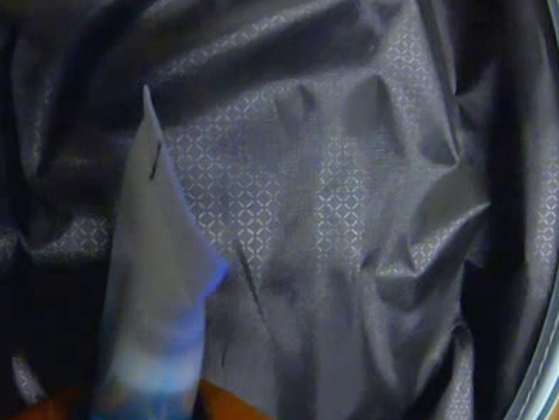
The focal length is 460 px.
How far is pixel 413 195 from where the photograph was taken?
7.39 inches

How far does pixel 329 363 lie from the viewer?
0.184 m

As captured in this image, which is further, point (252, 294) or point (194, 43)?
point (252, 294)

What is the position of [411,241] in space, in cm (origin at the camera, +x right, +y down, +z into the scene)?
(5.8, 1.5, 19.1)

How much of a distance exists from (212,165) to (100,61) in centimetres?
5.3

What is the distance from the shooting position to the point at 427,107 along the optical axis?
181 mm

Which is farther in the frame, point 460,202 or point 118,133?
point 460,202

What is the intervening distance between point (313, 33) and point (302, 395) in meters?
0.164

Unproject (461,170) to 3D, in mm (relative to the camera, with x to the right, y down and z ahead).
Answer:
(83, -19, 191)

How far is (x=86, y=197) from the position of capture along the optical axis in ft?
0.421

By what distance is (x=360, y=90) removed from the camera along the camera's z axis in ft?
0.556

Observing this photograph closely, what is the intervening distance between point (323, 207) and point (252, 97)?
0.173ft

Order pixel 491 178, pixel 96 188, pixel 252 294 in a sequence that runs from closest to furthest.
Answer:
pixel 96 188, pixel 252 294, pixel 491 178

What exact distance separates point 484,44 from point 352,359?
164mm

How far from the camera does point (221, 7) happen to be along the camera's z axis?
14.0 cm

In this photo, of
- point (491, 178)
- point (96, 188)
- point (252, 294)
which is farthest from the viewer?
point (491, 178)

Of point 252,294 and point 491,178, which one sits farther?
point 491,178

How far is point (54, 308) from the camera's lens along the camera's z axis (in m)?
0.127

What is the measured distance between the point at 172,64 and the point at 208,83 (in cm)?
1.4

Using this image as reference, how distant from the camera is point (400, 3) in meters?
0.172

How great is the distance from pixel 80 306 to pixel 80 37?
0.322ft

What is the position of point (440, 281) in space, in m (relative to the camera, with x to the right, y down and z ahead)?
(0.077, 0.037, 0.201)

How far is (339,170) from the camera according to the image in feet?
0.559
